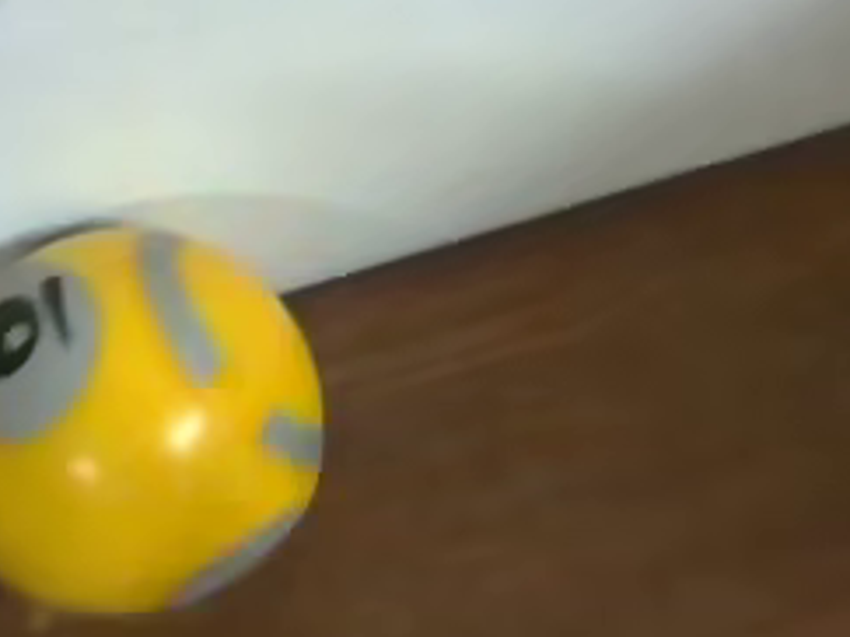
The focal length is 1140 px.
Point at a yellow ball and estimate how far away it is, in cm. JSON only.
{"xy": [124, 414], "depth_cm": 15.1}
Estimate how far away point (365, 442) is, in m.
0.210
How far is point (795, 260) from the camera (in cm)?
22.6
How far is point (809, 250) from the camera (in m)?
0.228
